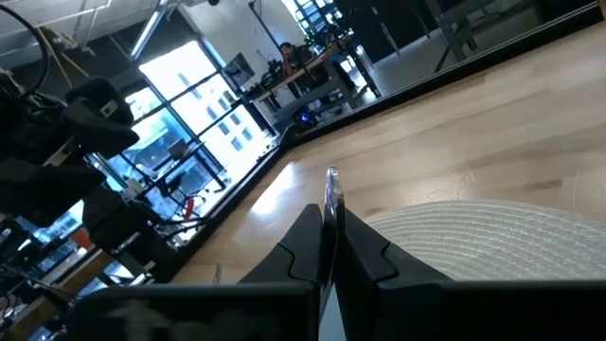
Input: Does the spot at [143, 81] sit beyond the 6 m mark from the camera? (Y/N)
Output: N
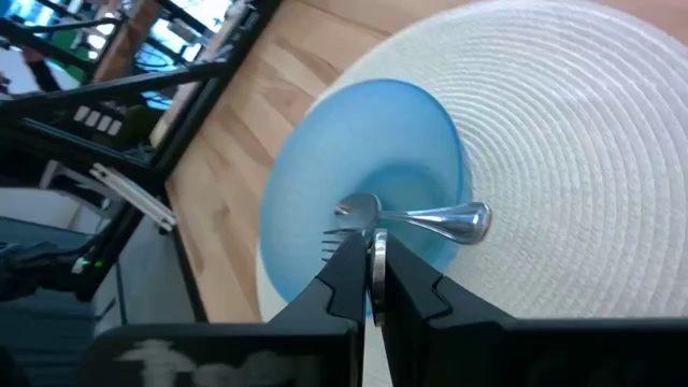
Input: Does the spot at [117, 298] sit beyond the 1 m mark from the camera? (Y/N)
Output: Y
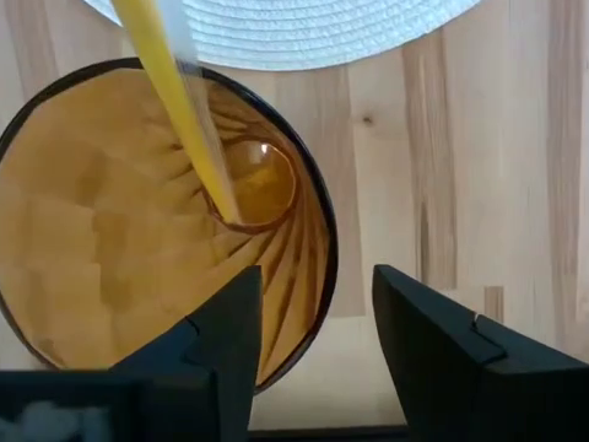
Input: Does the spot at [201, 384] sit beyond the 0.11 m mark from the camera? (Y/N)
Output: N
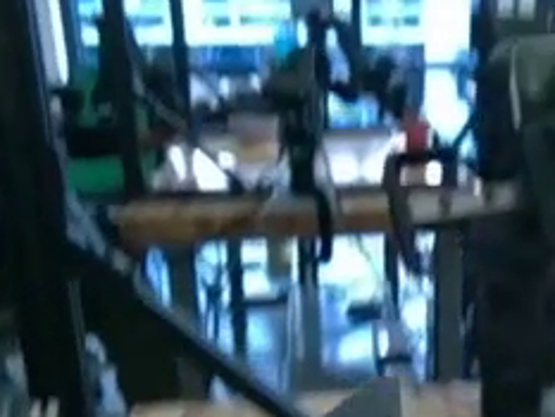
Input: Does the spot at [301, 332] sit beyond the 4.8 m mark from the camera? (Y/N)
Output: N
